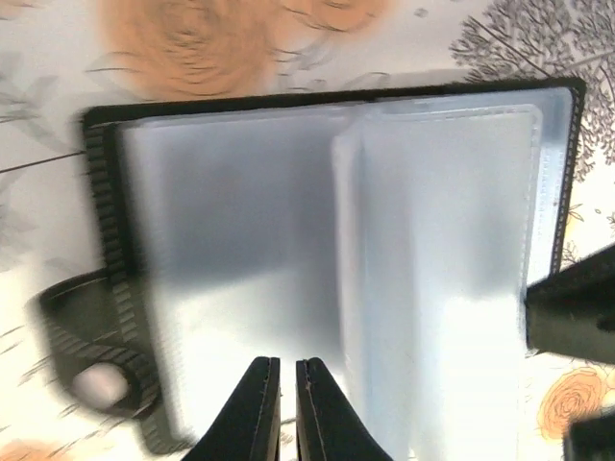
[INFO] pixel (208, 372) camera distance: 128 mm
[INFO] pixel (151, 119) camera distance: 103 mm
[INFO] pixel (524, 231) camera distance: 155 mm
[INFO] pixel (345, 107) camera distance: 120 mm
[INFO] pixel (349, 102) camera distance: 120 mm
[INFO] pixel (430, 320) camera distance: 152 mm
